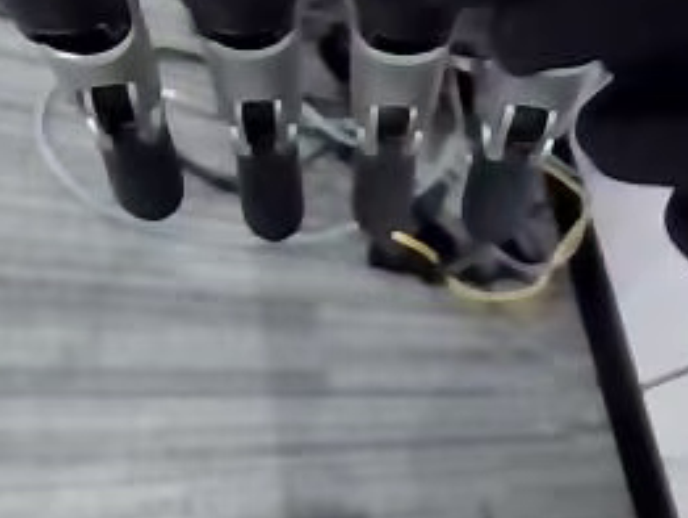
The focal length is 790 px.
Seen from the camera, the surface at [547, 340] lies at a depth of 98.6 cm.
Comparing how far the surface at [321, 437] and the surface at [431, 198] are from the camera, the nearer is the surface at [321, 437].
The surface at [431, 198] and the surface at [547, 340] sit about 23.3 cm from each other.
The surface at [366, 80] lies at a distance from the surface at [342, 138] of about 73.7 cm.
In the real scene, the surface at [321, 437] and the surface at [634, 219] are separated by 51.0 cm, point to point.
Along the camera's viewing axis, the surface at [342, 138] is 91.0 cm out.
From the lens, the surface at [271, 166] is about 20.3 cm away.
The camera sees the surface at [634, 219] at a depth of 101.3 cm.
